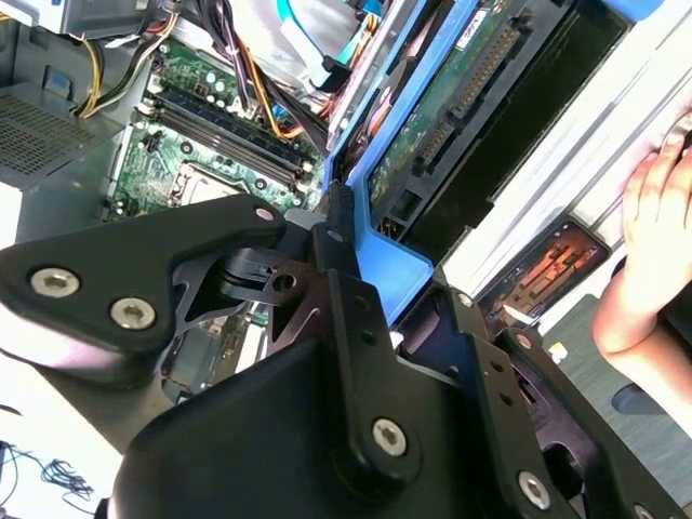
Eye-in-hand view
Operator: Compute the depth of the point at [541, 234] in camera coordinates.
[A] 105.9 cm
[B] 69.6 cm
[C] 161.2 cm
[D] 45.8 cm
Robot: D
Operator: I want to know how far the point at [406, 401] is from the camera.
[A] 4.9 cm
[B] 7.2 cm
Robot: B
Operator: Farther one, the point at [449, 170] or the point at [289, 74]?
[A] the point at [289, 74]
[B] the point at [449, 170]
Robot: A
